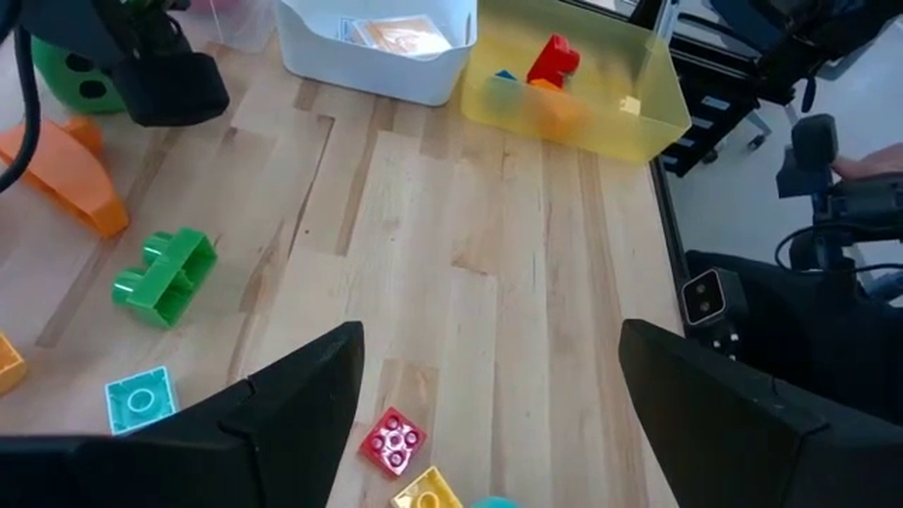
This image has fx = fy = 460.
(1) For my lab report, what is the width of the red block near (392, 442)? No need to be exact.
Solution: 30 mm
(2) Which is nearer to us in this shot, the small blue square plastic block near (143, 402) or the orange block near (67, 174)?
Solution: The small blue square plastic block
